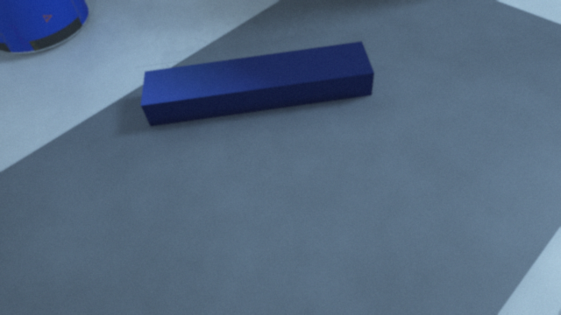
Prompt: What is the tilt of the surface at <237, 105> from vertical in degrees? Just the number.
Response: 0

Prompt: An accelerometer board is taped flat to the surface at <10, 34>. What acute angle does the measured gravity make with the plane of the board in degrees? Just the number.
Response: 0

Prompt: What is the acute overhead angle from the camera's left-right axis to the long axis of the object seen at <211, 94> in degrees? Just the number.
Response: 7

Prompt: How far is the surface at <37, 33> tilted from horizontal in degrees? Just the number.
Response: 90

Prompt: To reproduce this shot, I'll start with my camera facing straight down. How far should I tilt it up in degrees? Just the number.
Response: 39

